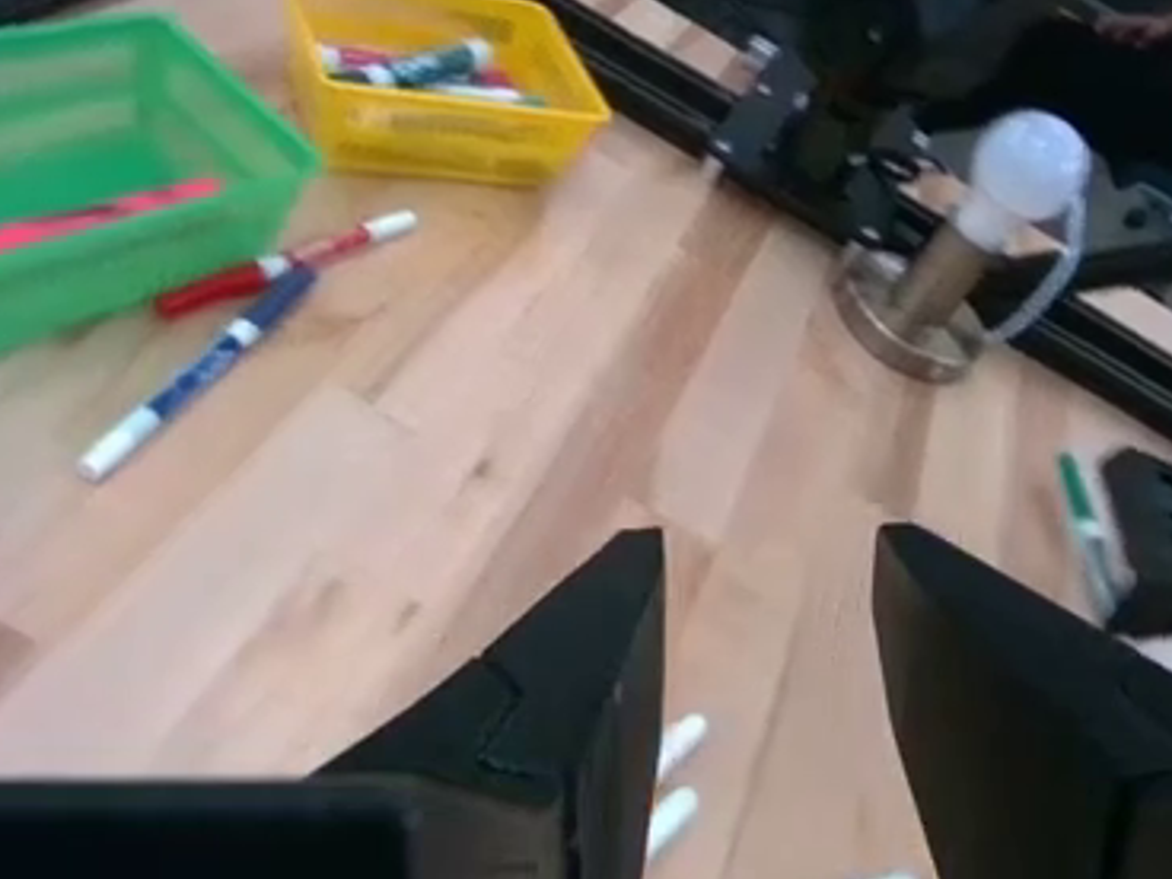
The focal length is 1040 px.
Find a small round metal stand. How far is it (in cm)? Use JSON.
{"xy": [928, 351], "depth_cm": 60.0}
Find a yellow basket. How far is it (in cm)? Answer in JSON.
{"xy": [383, 132], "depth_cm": 49.8}
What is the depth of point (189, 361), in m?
0.396
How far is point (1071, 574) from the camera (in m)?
0.541
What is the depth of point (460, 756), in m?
0.061
